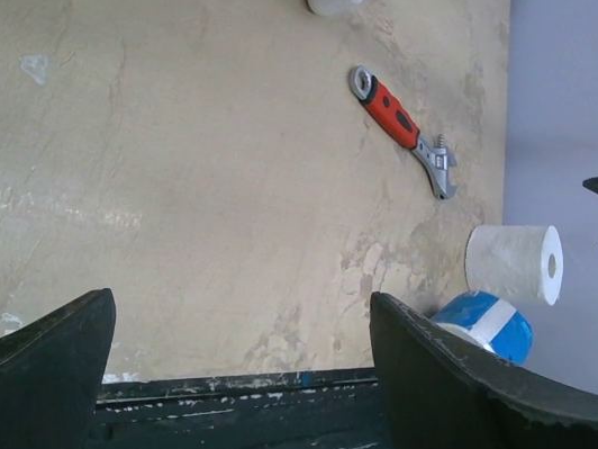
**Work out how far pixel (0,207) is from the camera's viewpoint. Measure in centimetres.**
Approx. 25.0 cm

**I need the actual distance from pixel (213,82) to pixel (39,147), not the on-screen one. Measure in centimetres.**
Approx. 14.4 cm

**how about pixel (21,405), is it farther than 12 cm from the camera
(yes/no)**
No

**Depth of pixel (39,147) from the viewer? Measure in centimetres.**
Approx. 26.6 cm

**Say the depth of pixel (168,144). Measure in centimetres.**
Approx. 33.3 cm

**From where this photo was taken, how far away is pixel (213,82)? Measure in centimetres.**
Approx. 36.5 cm

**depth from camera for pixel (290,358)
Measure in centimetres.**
Approx. 43.2 cm

